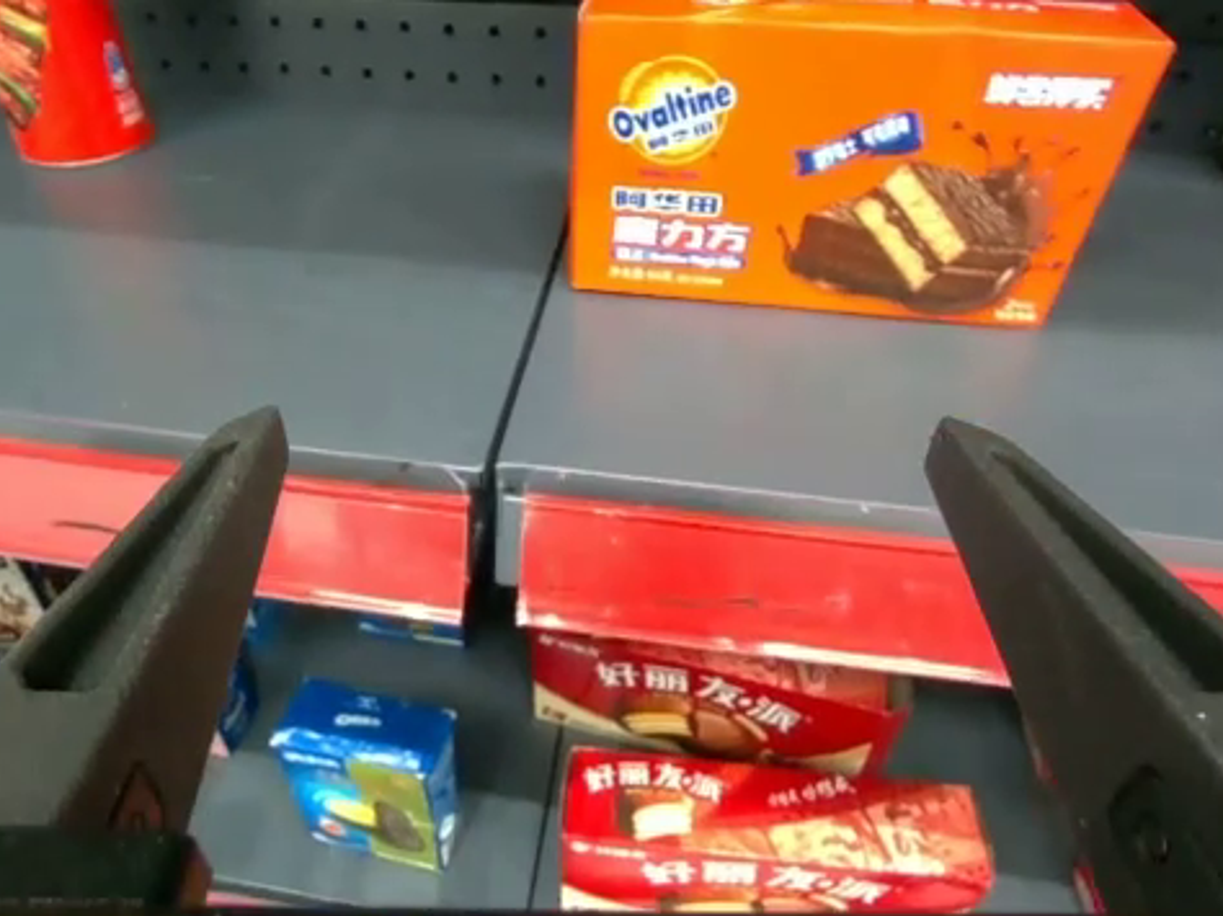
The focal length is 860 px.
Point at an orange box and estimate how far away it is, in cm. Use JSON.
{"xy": [847, 153], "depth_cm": 29.0}
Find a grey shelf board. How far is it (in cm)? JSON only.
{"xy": [1190, 388], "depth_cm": 29.3}
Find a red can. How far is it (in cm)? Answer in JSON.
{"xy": [50, 47], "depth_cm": 38.3}
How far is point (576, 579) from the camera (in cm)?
25.3
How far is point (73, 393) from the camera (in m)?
0.29
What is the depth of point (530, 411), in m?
0.28
